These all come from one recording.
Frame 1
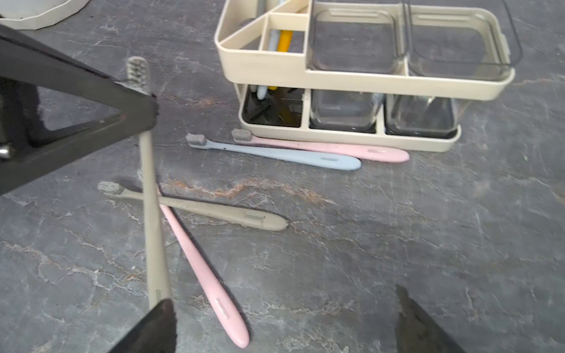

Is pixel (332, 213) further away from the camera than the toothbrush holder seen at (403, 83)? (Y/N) Y
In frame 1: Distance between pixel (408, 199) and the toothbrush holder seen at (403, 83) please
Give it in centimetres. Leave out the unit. 11.1
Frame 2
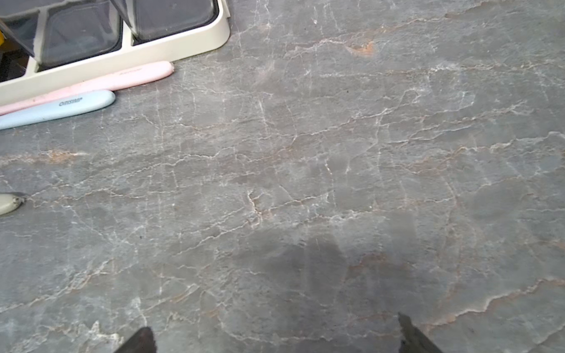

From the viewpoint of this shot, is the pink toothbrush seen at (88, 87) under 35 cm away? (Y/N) Y
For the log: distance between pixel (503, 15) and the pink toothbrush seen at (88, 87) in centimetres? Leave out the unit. 32.5
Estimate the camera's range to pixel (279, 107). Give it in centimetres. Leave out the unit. 20.5
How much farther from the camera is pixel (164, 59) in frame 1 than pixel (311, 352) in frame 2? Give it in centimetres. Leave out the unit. 22.5
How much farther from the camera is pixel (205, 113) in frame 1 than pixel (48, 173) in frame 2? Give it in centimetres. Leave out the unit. 13.0
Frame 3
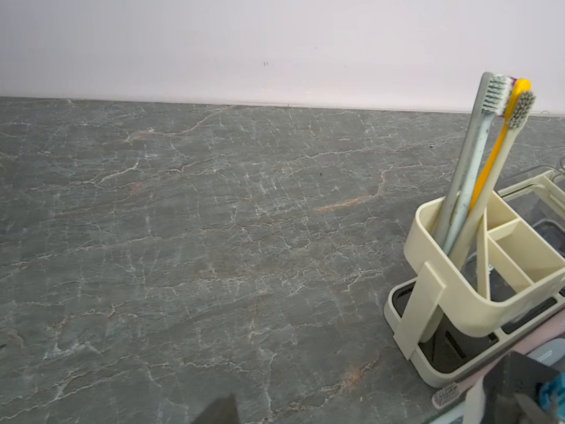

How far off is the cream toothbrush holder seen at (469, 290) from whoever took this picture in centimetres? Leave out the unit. 17.5
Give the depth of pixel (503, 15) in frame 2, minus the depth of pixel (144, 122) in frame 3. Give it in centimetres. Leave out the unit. -25.7
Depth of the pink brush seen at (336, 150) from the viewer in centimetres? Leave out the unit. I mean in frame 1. 29.2
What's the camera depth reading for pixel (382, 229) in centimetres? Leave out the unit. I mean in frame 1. 26.6
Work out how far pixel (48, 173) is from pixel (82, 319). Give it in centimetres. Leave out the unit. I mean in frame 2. 10.5
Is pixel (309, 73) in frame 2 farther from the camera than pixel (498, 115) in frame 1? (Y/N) N
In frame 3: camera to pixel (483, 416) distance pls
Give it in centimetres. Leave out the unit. 12.3
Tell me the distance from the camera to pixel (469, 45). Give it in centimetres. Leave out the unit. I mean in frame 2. 21.3
